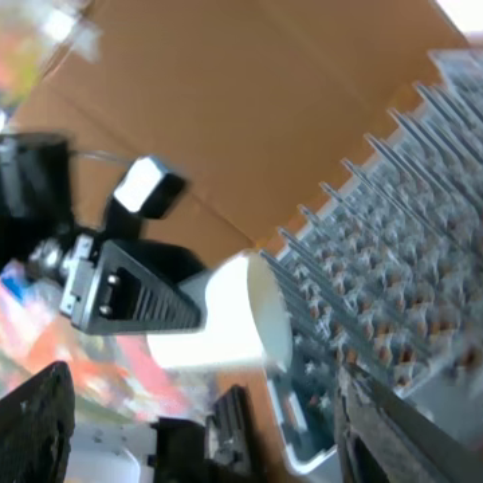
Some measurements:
The side-to-side move that centers the gripper on the cup at (228, 324) is 1.8 cm to the right.
The cup at (228, 324) is at a depth of 27.4 cm.
